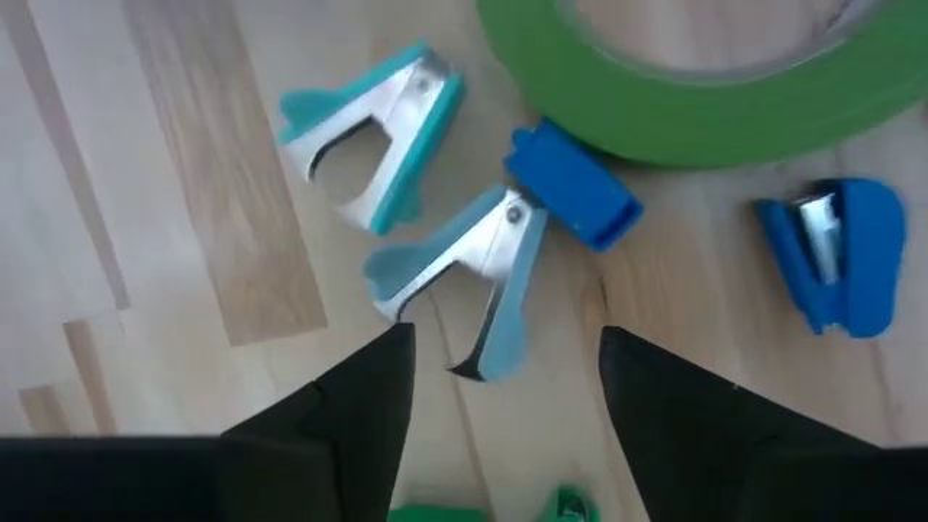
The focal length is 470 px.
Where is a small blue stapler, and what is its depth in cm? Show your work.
Position in the image: (572, 184)
Endpoints: (514, 132), (625, 231)
Span in the image = √((625 − 514)² + (231 − 132)²) = 149 px
Actual span ≈ 4.0 cm
Distance from the camera = focal length × actual span ÷ span in the image = 470 × 4.0 ÷ 149 = 12.6 cm
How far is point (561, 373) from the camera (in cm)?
15.2
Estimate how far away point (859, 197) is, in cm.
10.8
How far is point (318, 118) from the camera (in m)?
0.136
